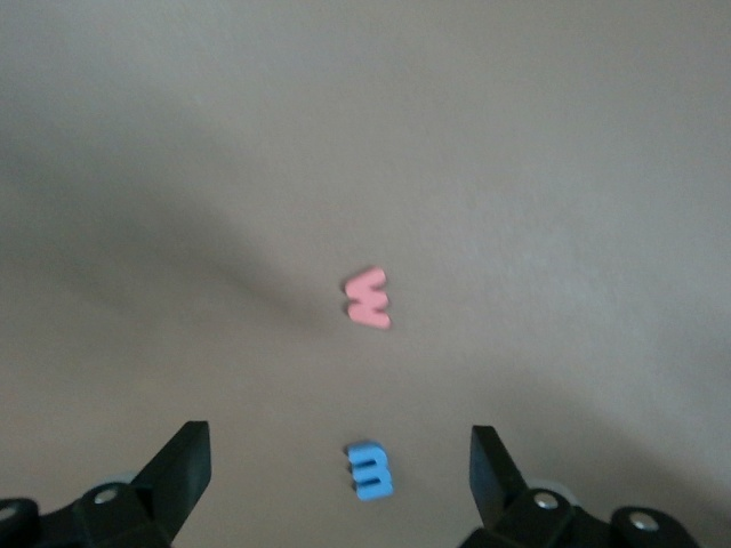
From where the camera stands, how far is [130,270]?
10.04 inches

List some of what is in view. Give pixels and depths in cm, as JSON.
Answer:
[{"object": "small flat blue toy letter", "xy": [370, 470], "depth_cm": 28.5}]

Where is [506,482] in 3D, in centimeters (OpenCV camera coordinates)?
(3.6, 5.3, 11.5)

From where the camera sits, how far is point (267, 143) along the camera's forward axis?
24.9 cm

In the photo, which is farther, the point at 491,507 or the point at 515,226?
the point at 515,226

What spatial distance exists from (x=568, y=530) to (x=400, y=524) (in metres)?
0.23

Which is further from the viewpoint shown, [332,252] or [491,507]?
[332,252]

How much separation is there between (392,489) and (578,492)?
5.29 inches

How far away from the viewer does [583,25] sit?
0.25 m

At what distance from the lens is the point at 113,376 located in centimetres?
26.6

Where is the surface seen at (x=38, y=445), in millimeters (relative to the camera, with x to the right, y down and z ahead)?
(-203, 102, 269)

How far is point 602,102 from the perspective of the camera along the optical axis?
26.1 cm

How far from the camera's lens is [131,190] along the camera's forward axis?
247mm

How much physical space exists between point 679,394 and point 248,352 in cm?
29.1

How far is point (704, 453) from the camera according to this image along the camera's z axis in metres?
0.31

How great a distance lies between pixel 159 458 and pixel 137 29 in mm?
223

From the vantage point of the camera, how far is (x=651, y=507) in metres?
0.32
